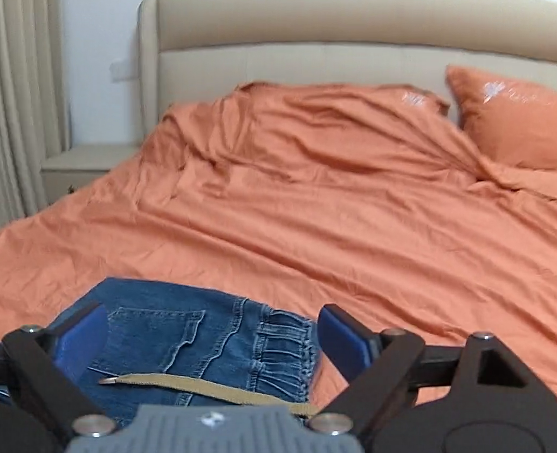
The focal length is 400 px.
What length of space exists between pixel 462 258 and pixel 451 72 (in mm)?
880

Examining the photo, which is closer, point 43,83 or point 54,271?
point 54,271

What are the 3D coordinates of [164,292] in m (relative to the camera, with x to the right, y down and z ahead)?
(-0.157, 0.092, 0.536)

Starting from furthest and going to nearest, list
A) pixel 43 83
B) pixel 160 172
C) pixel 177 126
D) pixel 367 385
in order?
pixel 43 83, pixel 177 126, pixel 160 172, pixel 367 385

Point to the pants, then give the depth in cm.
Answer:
(186, 335), 45.2 cm

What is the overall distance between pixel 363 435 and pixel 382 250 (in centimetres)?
64.5

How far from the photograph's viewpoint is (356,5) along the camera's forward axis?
1265 millimetres

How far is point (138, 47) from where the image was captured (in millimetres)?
1444

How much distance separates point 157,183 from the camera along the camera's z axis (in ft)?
3.271

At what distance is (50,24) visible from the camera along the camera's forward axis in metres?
1.451

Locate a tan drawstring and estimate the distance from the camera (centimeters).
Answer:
[207,386], 37.0 centimeters

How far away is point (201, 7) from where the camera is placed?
1369 millimetres

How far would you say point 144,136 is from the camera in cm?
173.0

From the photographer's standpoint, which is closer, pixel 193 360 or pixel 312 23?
pixel 193 360

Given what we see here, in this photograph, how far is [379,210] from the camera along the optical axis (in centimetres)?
85.5

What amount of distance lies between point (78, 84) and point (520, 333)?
196.3cm

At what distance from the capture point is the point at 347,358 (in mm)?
108

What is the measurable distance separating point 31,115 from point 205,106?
0.754m

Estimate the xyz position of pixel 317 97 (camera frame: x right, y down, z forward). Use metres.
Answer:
(0.127, -0.389, 1.185)
